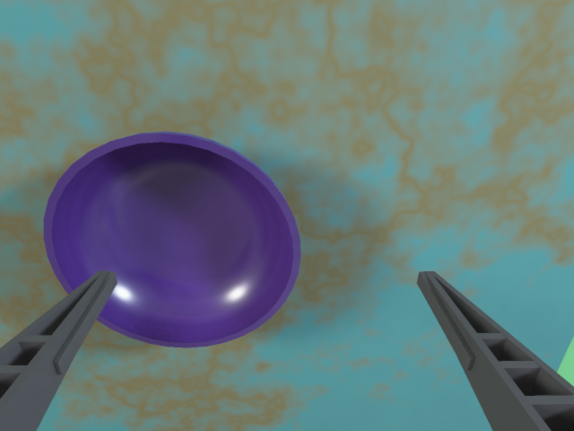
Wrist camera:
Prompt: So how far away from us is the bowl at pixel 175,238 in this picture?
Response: 175 millimetres

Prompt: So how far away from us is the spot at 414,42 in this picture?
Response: 145 millimetres

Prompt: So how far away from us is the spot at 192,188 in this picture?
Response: 164 millimetres

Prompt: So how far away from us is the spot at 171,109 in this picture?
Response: 152 millimetres

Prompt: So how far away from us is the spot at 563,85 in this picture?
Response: 154 millimetres

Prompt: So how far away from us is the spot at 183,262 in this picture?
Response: 181 millimetres

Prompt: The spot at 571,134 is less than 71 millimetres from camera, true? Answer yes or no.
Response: No

